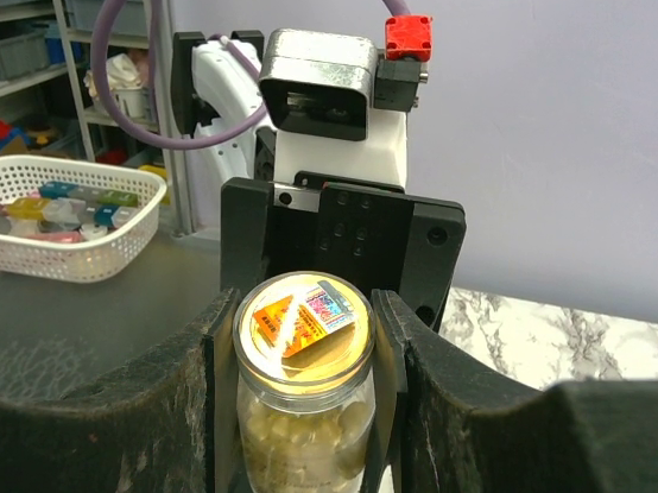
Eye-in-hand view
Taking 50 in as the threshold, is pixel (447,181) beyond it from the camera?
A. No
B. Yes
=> A
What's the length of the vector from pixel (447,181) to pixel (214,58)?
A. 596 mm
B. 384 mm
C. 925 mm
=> B
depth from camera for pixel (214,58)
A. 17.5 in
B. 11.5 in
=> A
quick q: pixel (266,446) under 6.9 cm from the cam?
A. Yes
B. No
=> B
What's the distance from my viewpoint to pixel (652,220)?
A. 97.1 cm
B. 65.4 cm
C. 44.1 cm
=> B
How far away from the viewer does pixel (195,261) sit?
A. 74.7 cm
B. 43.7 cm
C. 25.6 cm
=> A
